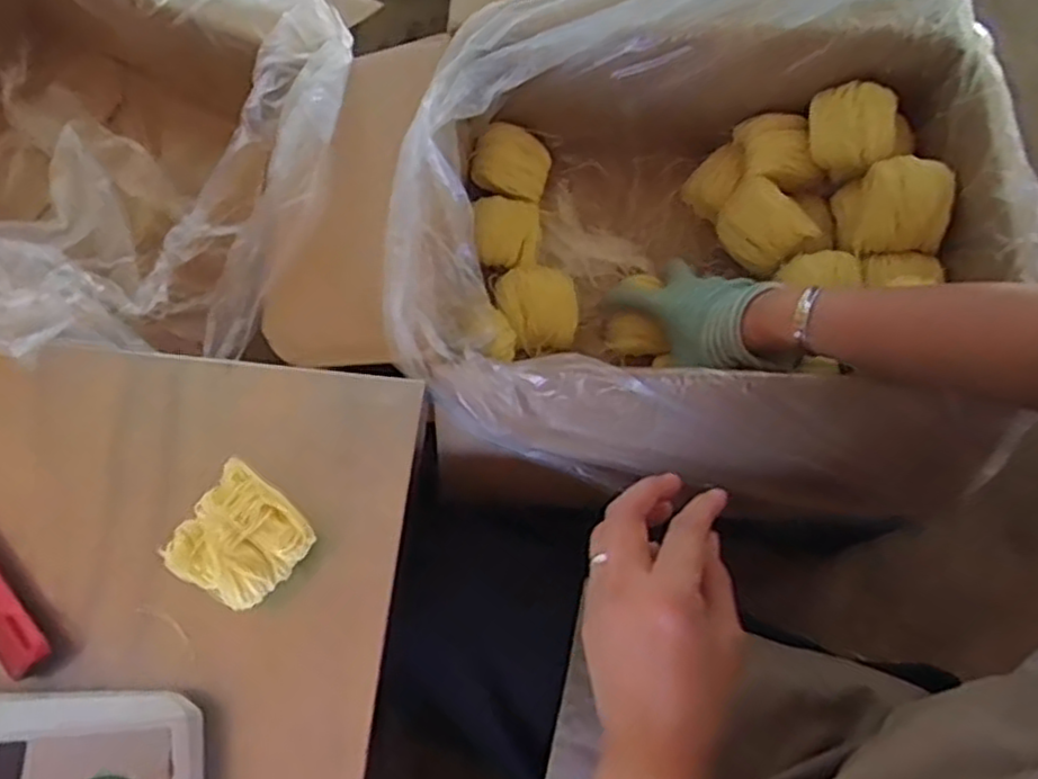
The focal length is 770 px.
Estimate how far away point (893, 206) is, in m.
0.578
